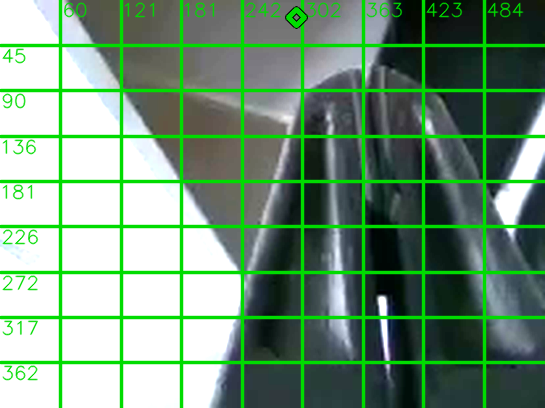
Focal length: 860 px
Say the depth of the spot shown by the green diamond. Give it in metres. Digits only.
0.45
